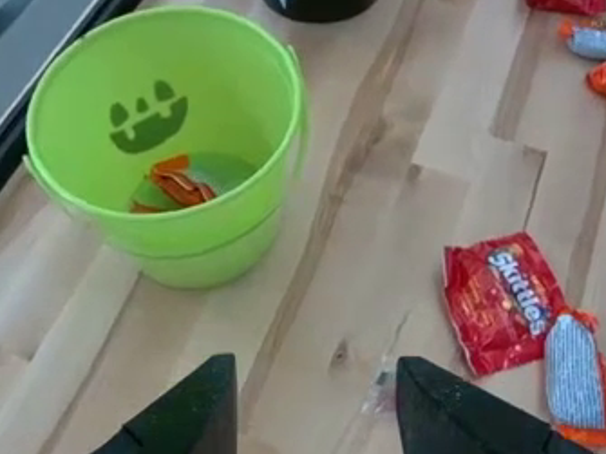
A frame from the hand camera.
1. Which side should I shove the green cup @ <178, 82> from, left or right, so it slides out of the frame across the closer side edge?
right
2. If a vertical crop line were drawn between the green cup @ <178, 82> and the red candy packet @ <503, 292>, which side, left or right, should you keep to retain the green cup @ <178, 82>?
left
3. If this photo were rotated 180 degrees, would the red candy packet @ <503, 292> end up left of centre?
yes
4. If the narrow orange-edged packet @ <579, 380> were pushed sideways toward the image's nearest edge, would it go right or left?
right
